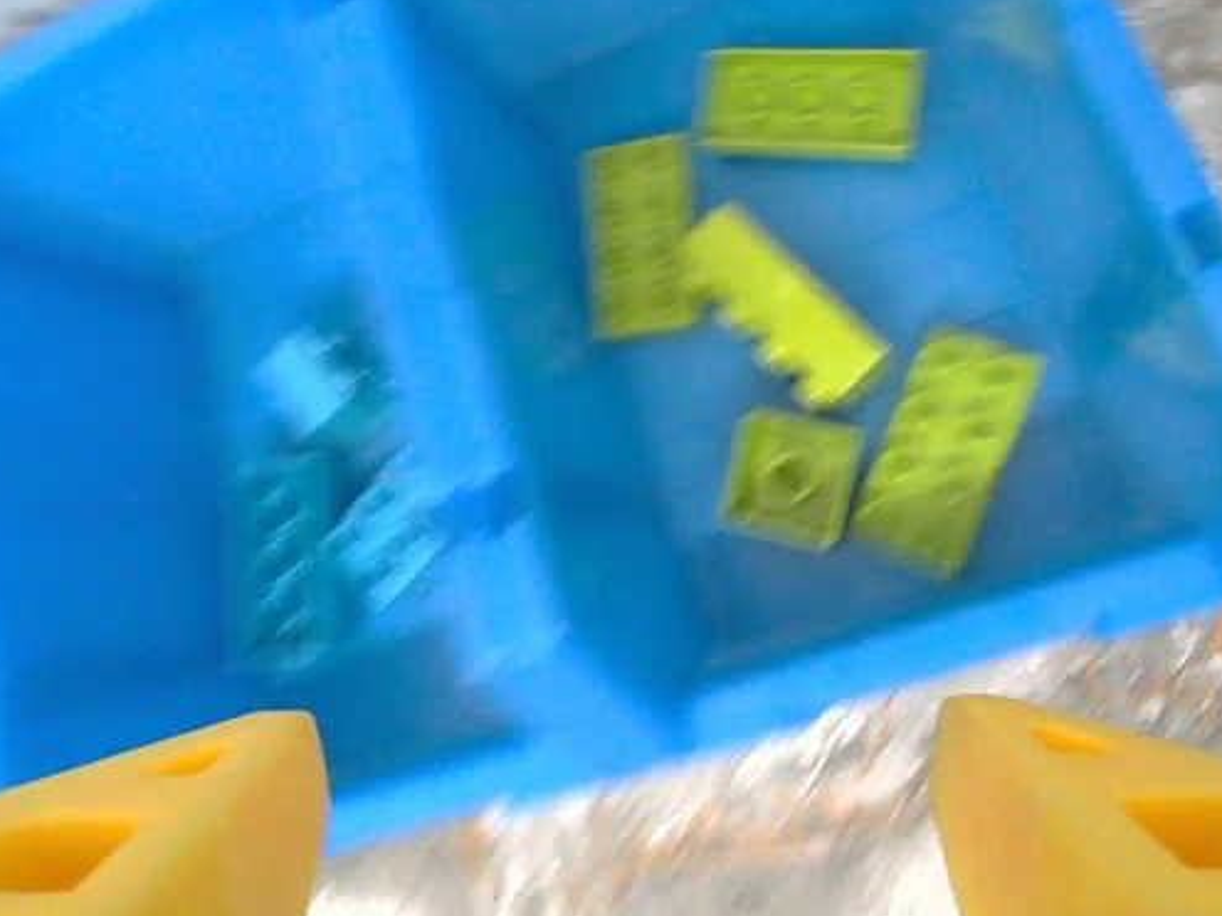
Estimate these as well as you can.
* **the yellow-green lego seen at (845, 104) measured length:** 7 centimeters
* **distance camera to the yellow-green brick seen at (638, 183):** 31 centimeters
